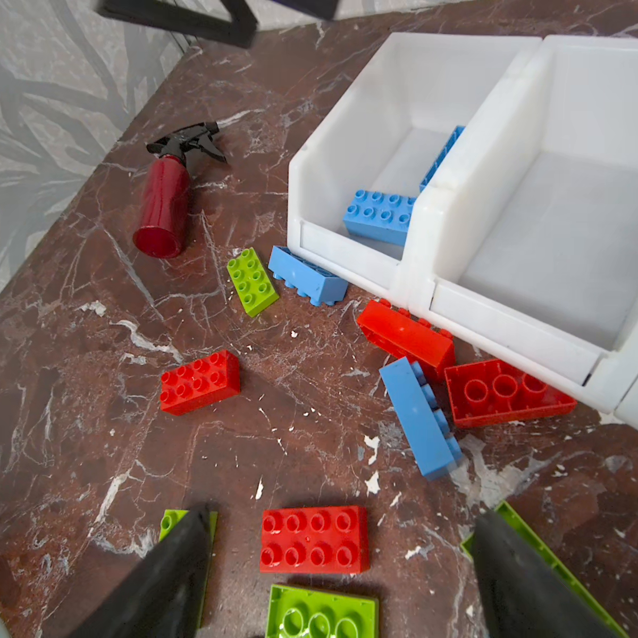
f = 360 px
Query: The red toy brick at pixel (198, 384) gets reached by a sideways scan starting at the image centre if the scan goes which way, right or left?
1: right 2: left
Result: 2
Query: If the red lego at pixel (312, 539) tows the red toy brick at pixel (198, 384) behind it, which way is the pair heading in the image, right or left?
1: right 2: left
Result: 1
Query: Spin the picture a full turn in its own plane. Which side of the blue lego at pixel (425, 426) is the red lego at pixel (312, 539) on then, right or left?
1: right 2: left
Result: 2
